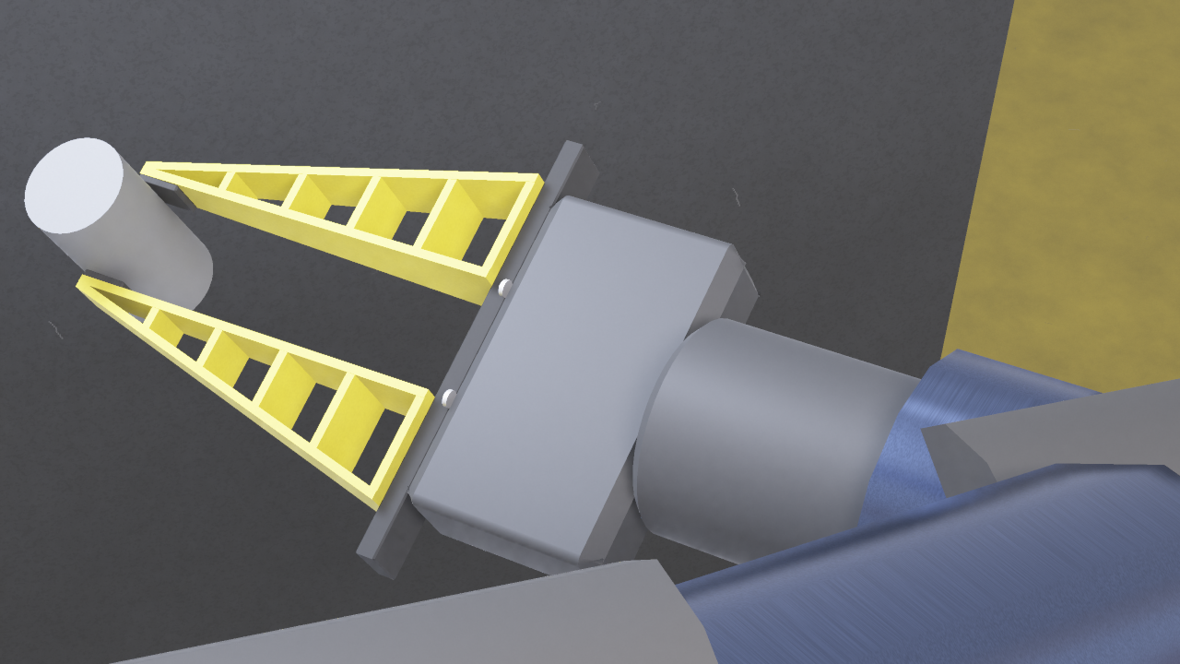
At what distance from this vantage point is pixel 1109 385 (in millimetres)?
2248

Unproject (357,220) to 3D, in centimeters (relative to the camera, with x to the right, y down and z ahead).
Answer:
(-6.5, -3.1, 67.0)

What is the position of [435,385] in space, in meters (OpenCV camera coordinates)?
(-0.078, 0.027, 1.217)

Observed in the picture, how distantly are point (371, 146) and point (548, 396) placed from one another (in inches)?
19.11

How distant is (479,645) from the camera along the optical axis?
1.123ft

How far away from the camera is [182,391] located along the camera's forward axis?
1.164 metres

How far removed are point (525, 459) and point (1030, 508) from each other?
0.170 metres

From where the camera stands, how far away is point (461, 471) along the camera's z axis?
2.043ft

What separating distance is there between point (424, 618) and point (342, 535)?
0.934m

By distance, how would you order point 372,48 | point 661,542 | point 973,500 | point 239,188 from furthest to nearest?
1. point 661,542
2. point 372,48
3. point 239,188
4. point 973,500

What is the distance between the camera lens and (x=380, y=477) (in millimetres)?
630

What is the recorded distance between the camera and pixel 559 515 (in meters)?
0.609

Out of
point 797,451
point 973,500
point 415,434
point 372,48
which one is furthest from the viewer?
point 372,48

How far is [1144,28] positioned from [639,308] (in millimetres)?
2107

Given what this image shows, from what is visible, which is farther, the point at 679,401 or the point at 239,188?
the point at 239,188

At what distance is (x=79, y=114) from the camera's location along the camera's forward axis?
3.369 feet

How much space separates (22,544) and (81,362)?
126 mm

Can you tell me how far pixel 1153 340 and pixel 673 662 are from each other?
6.636 ft

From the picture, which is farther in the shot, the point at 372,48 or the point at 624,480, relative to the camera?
the point at 372,48

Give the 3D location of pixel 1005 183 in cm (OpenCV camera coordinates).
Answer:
(41.9, -14.9, 243.9)

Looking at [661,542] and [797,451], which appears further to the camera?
[661,542]

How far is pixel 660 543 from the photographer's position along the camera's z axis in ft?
4.498

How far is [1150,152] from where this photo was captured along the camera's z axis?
8.140 ft
